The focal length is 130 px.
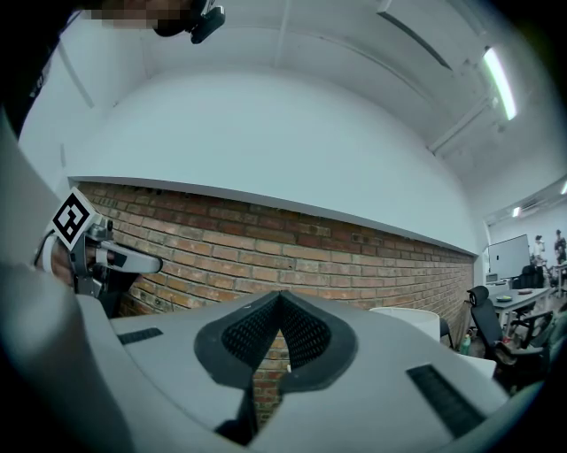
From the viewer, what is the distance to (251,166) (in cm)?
51.0

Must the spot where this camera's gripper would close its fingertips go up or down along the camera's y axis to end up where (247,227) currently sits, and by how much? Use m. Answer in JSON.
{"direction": "up", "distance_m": 0.045}

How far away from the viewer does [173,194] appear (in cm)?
57.3

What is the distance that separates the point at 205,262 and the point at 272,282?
29.8 cm

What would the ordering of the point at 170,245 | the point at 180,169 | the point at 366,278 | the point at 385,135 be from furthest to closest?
the point at 385,135
the point at 366,278
the point at 170,245
the point at 180,169

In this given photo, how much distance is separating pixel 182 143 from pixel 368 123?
1267 millimetres

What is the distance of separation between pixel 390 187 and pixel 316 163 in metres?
0.473

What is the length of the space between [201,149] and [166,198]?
0.320 meters

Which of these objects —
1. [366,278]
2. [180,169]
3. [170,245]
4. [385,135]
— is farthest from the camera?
[385,135]

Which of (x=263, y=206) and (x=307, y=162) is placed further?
(x=263, y=206)

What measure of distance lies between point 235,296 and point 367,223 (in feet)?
2.266

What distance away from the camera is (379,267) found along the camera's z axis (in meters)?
0.646

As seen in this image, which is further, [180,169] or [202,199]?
[202,199]

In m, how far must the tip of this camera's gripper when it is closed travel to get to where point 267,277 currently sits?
0.475

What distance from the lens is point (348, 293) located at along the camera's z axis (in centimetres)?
58.1

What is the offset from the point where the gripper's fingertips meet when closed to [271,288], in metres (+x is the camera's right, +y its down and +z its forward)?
(-0.037, 0.213, 0.430)

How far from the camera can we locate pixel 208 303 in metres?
0.474

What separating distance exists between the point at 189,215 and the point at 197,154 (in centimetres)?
28.0

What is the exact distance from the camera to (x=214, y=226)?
0.570 metres

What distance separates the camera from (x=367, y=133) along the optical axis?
29.52 inches

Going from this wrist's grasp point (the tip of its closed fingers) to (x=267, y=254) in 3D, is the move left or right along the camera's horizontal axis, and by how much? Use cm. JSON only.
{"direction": "left", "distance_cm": 5.8}

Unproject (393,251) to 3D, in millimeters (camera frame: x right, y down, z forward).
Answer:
(699, 161, 691)

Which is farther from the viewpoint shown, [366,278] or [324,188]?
[366,278]

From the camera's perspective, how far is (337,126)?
2.285ft

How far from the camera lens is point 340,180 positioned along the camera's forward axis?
0.571 m

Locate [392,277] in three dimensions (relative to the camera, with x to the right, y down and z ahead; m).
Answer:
(0.658, 0.308, 0.643)

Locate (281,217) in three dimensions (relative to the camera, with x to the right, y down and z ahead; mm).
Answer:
(-3, -41, 632)
